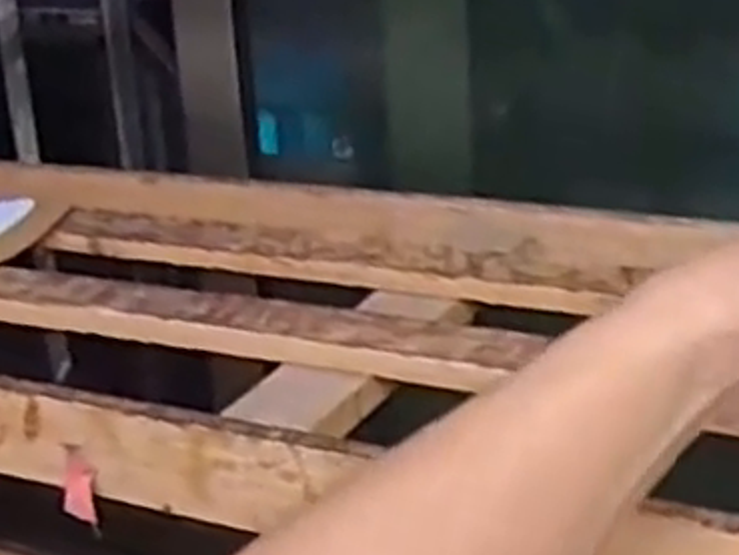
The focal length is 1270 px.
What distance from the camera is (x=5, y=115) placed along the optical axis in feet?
3.400

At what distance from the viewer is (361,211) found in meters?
0.672

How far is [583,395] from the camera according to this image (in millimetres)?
332

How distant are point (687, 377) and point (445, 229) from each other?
12.53 inches

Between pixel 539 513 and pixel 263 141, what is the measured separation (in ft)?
1.758

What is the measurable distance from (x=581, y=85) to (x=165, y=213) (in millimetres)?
256

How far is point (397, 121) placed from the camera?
800 millimetres

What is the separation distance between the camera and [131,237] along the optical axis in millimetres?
650

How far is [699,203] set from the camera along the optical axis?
764 mm

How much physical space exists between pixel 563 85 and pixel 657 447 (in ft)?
1.420

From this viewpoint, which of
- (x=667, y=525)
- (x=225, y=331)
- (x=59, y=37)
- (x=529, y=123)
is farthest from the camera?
(x=59, y=37)

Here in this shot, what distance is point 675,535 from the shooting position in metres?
0.384

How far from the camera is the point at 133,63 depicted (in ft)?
3.192

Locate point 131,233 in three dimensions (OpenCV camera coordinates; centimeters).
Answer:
(-12.4, -2.3, 65.7)

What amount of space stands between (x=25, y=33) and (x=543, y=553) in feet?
2.697

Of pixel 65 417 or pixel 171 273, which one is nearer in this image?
pixel 65 417

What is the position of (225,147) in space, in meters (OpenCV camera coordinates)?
(-0.093, -0.084, 0.813)

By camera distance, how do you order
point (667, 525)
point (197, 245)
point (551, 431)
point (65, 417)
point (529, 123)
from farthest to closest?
1. point (529, 123)
2. point (197, 245)
3. point (65, 417)
4. point (667, 525)
5. point (551, 431)

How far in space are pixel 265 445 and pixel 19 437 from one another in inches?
4.65

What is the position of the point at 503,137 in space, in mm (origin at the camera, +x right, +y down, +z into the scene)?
(80, -83, 756)

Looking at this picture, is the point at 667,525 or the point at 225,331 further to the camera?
the point at 225,331

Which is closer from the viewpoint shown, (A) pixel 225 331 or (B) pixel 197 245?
(A) pixel 225 331

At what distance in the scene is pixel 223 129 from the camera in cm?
81.0
